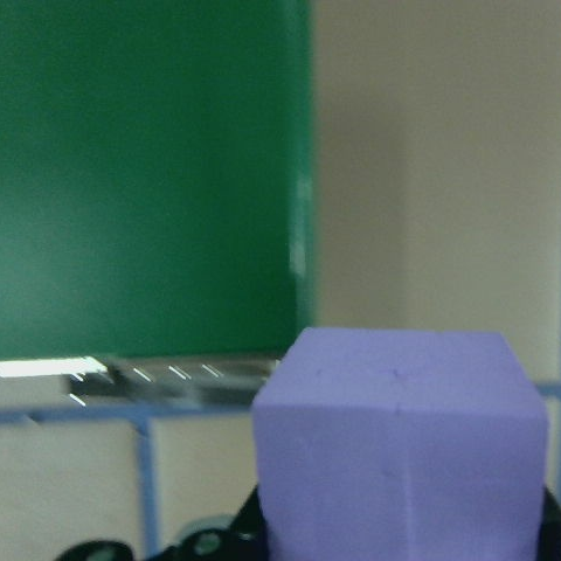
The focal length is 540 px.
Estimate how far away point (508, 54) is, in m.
0.281
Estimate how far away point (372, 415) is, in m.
0.110
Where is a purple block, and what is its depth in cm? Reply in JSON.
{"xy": [400, 450], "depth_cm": 11.0}
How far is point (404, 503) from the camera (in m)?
0.113
